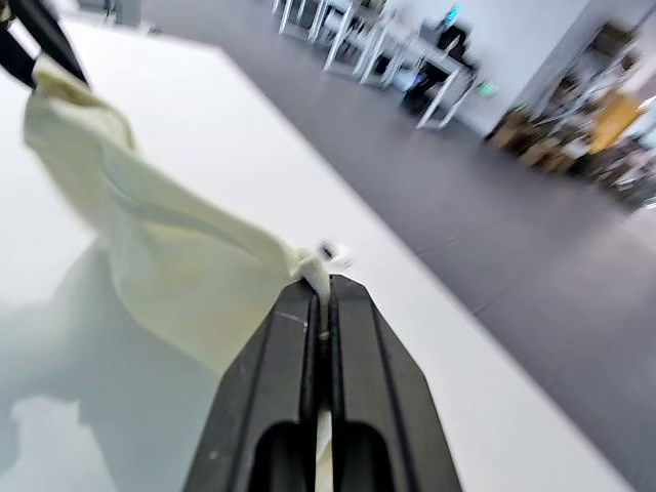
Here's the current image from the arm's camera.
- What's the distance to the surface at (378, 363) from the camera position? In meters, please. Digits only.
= 0.063
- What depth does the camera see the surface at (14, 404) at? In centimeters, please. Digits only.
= 19.1
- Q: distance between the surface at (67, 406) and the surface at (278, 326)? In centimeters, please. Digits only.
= 22.3
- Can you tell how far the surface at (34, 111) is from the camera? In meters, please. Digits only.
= 0.150
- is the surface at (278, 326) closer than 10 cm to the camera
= yes
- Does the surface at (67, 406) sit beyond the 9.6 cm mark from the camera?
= yes
